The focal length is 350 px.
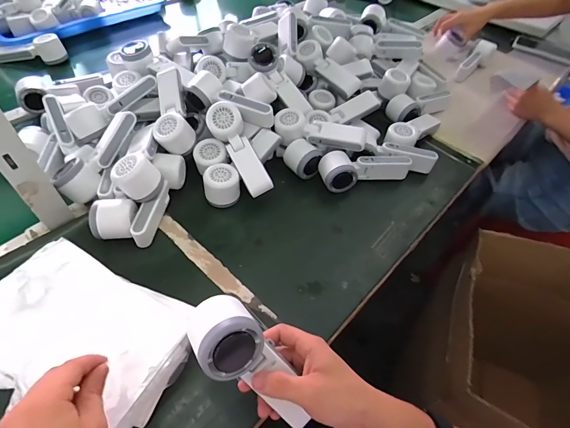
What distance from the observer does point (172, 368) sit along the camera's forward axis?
38.8 centimetres

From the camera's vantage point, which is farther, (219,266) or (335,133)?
(335,133)

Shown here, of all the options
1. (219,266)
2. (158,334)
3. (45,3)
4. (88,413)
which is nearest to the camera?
(88,413)

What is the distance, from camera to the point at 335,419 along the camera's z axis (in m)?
0.319

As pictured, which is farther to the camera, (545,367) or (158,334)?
(545,367)

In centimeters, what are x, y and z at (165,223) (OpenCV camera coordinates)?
(-19.3, 1.5, 55.7)

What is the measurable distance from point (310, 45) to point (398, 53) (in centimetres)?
23.0

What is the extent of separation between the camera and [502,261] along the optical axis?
84.3 centimetres

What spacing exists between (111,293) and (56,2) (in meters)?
0.938

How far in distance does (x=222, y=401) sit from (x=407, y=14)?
137.3cm

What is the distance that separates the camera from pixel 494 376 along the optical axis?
3.703 feet

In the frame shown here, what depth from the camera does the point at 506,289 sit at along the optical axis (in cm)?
92.0

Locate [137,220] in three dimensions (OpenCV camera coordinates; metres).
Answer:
(-0.218, 0.009, 0.509)

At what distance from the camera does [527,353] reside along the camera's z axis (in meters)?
1.022

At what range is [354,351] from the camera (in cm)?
96.5

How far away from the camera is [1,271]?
1.551ft

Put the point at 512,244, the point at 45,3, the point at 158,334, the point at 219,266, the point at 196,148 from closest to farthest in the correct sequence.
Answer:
the point at 158,334 → the point at 219,266 → the point at 196,148 → the point at 512,244 → the point at 45,3

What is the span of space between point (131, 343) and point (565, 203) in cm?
96.5

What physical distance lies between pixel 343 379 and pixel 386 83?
2.049 feet

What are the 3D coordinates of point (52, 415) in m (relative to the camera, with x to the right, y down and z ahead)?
(-0.174, 0.151, 0.258)

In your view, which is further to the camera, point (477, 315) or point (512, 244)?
point (477, 315)

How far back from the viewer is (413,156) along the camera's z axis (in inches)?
24.94

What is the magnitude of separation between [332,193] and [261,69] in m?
0.276
